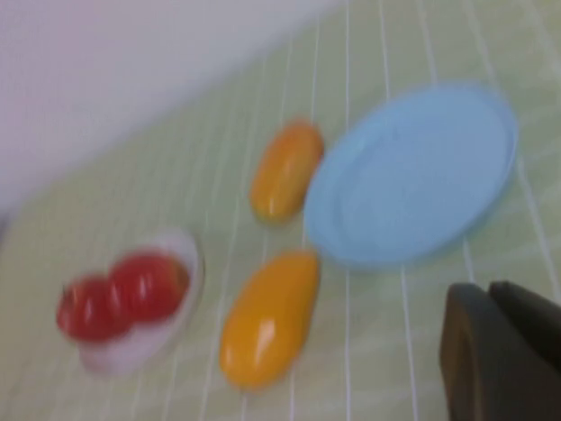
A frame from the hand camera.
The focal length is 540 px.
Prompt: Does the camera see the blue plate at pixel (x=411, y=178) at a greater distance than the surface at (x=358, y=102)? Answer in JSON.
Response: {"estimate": false}

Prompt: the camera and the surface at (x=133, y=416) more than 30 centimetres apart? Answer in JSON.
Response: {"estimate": true}

